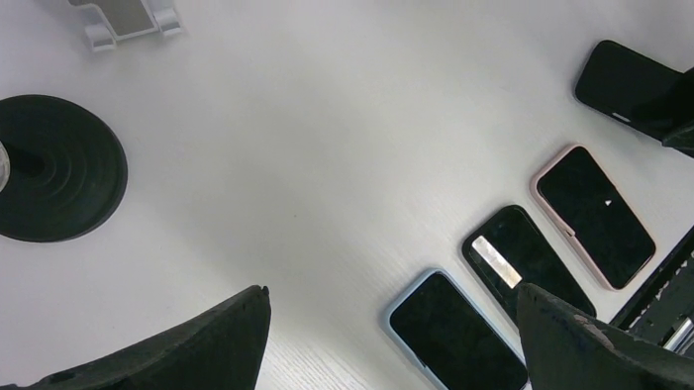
Operator: To be placed on the black-cased phone @ (525, 262), does the pale-blue-cased phone @ (455, 346) have to go down or up in the frame?
Robot: Up
Operator: Should the robot shift its gripper right or left to make more space between the gripper and the pale-blue-cased phone @ (455, 346)?
Robot: Left
Operator: On which side of the black-cased phone @ (525, 262) do the gripper's jaws appear in the photo, left or right?
Robot: Left
